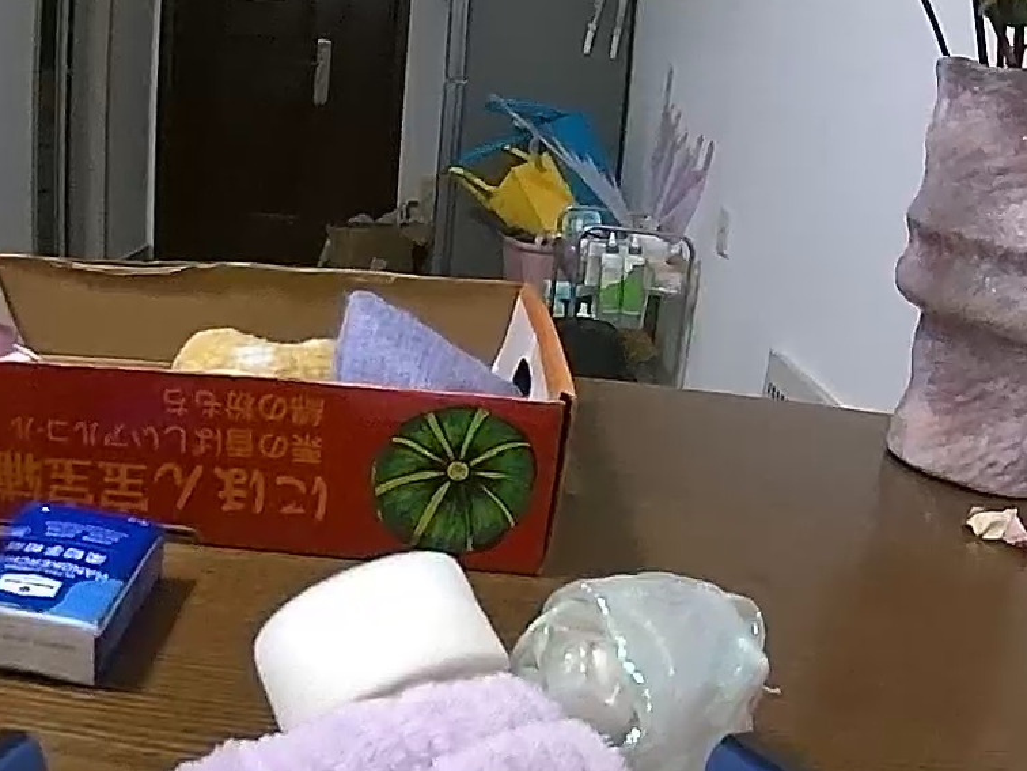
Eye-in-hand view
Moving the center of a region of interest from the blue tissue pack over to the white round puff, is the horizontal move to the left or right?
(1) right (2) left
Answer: 1
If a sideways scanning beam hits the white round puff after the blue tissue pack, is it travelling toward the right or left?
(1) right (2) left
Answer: 1
